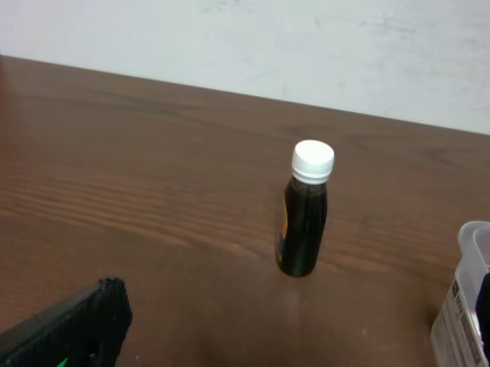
What would you say the width of the dark bottle is, in cm? Tell me briefly.
A grasp on the dark bottle requires a jaw opening of about 3.1 centimetres.
Please report the distance between the lens and the dark bottle. Use cm. Tell me briefly.
The dark bottle sits 26.0 centimetres from the camera.
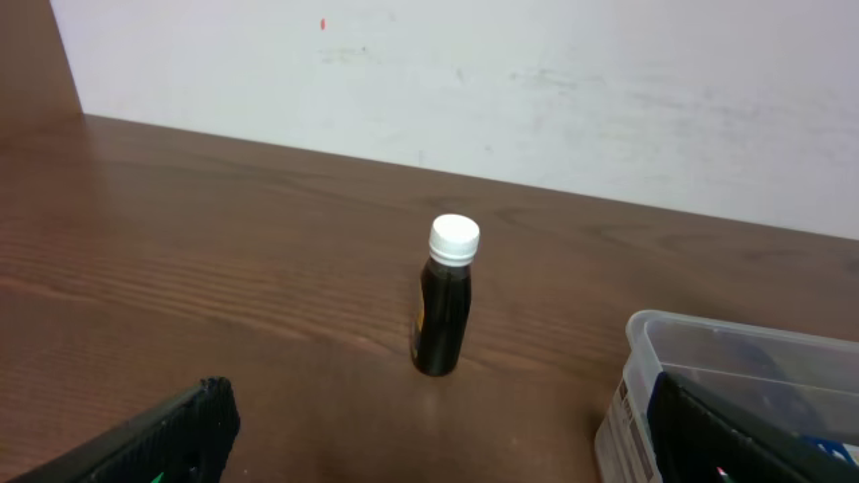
Please report the distance between the lens and the container at 783,373. Use cm. Tell me briefly.
The container at 783,373 sits 24.9 centimetres from the camera.
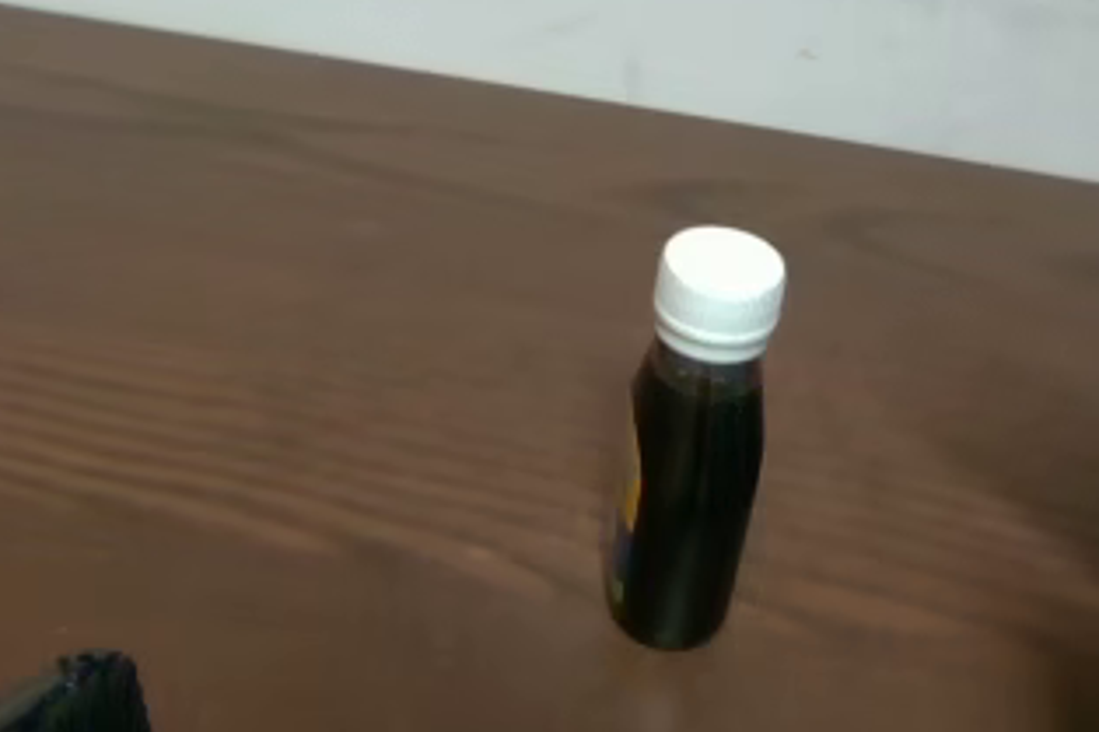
Please report the distance between the lens and the dark bottle. Use cm. Tell me briefly.
The dark bottle sits 26.0 centimetres from the camera.
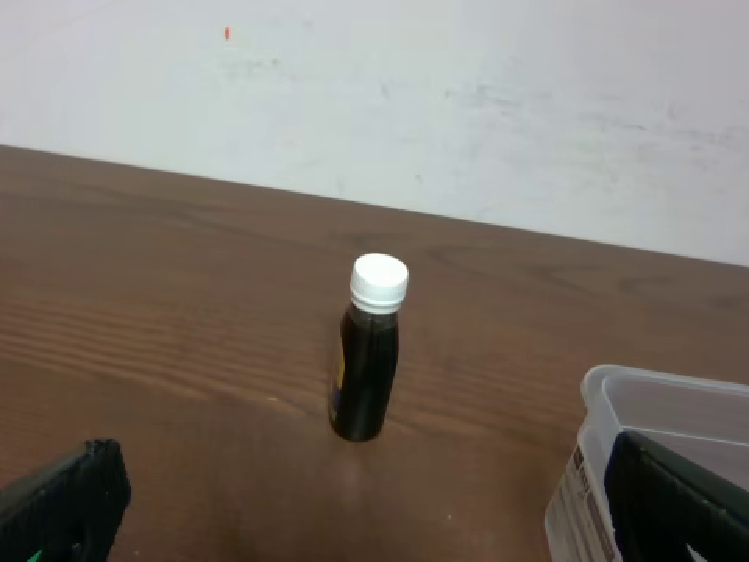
Please report the distance between the lens and the dark bottle. Use cm. Tell me briefly.
The dark bottle sits 27.0 centimetres from the camera.
